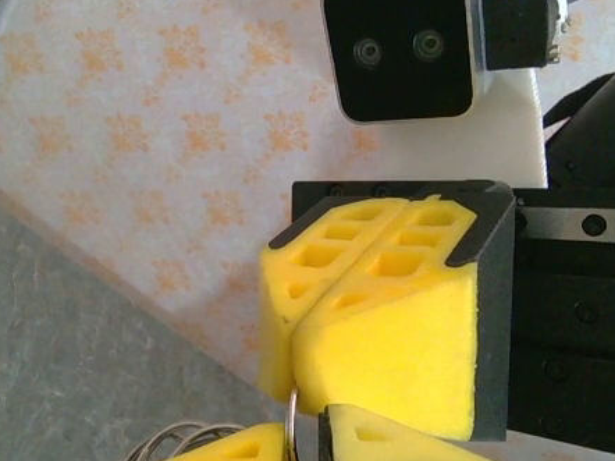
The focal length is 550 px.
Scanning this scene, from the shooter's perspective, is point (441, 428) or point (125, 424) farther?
point (125, 424)

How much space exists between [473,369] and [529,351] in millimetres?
55

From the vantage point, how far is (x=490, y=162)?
0.170 metres

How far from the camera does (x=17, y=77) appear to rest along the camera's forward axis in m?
0.621

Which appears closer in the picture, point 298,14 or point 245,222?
point 298,14

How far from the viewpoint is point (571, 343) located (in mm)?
146

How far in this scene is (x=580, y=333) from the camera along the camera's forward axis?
0.477 ft

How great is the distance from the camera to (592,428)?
0.462ft

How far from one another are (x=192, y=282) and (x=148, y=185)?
0.137 meters

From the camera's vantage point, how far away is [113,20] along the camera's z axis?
1.897 feet

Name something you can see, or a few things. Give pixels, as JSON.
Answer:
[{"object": "keyring", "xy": [298, 432]}]

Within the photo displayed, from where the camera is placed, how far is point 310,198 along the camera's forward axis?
0.588ft

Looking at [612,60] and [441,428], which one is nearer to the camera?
[441,428]

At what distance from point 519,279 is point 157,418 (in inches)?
20.20

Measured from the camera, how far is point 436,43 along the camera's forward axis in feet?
0.491

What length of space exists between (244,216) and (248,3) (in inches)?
9.37

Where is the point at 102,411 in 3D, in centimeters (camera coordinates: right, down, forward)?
(-20.5, 18.1, 54.2)

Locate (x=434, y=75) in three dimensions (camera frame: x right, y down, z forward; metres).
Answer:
(0.036, -0.043, 0.154)
